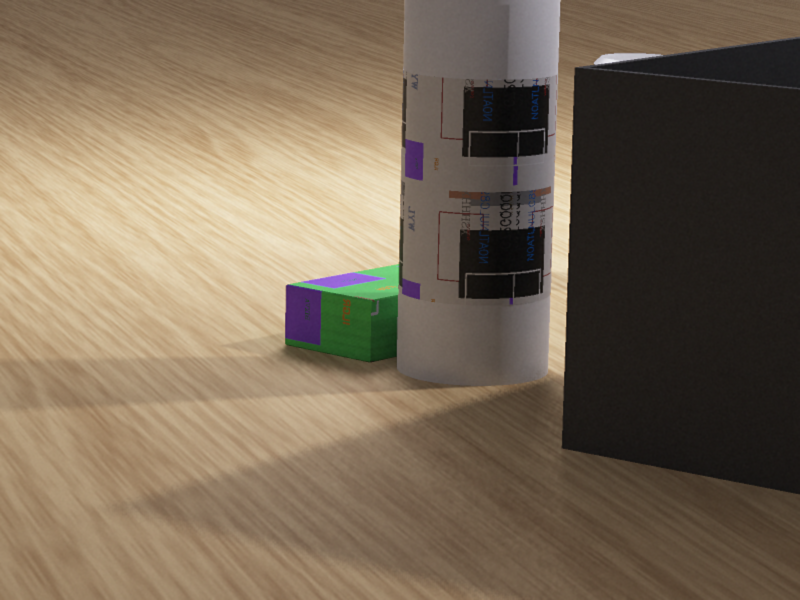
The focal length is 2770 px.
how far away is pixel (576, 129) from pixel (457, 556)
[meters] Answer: Approximately 0.23 metres.
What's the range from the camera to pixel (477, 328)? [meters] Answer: 1.35 metres.
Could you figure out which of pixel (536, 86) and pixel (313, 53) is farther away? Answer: Pixel (313, 53) is deeper.
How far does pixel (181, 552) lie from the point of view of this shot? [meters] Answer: It's 1.06 metres away.
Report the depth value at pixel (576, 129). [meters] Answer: I'd say 1.20 metres.
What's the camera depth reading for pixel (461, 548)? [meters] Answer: It's 1.07 metres away.
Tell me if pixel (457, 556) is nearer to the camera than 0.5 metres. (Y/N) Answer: N.
